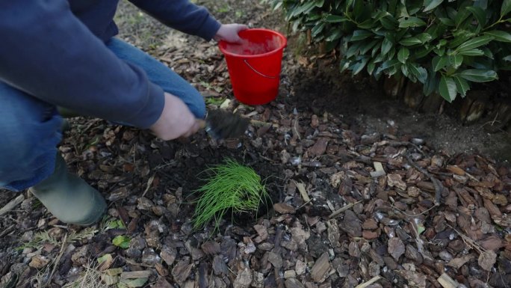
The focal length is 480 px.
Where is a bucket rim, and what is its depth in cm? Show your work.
Location: (258, 54)
Opposite edges: (221, 51), (287, 39)
Size in the image = sqrt((287 - 221)**2 + (51 - 39)**2) = 67 px
Physical size ~ 27.0 cm
Depth = focal length * physical size / size in the image = 480 * 27.0 / 67 = 193.4 cm
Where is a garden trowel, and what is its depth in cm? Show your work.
Location: (224, 124)
Opposite edges: (202, 123), (247, 126)
Size in the image = sqrt((247 - 202)**2 + (126 - 123)**2) = 45 px
Physical size ~ 16.1 cm
Depth = focal length * physical size / size in the image = 480 * 16.1 / 45 = 171.7 cm
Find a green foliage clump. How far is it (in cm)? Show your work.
Location: (228, 193)
Opposite edges: (193, 215), (257, 174)
Size in the image = sqrt((257 - 193)**2 + (215 - 174)**2) = 76 px
Physical size ~ 26.0 cm
Depth = focal length * physical size / size in the image = 480 * 26.0 / 76 = 164.2 cm
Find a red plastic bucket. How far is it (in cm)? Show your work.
Location: (255, 65)
Opposite edges: (252, 104), (258, 28)
Size in the image = sqrt((258 - 252)**2 + (104 - 28)**2) = 76 px
Physical size ~ 31.2 cm
Depth = focal length * physical size / size in the image = 480 * 31.2 / 76 = 197.1 cm
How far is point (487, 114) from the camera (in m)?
1.85
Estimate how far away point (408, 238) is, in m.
1.57
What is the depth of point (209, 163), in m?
1.79
